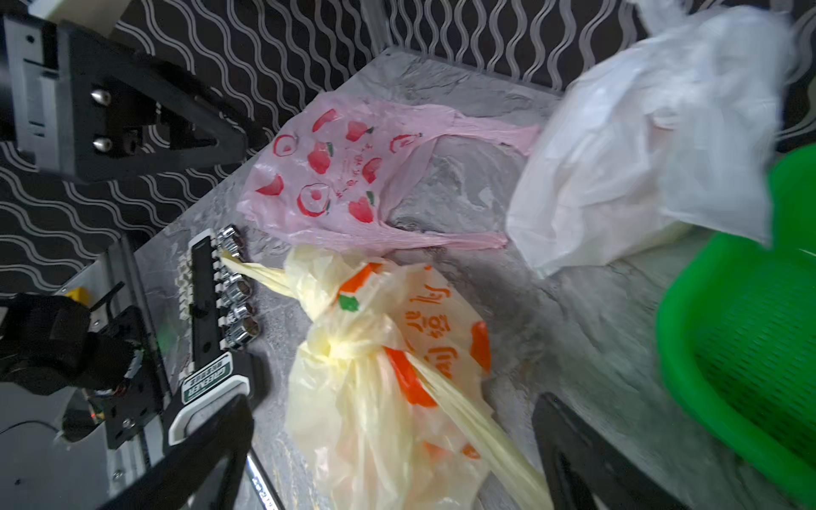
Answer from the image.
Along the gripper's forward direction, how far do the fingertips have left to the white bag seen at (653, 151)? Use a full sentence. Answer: The approach depth from the fingertips to the white bag seen at (653, 151) is about 0.177 m.
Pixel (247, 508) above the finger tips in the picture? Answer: No.
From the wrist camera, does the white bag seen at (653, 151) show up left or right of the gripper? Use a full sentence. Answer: To line up with the white bag seen at (653, 151), the gripper must shift right.
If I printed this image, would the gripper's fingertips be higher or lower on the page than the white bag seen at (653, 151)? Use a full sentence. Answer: In the image, the gripper's fingertips appear lower than the white bag seen at (653, 151).
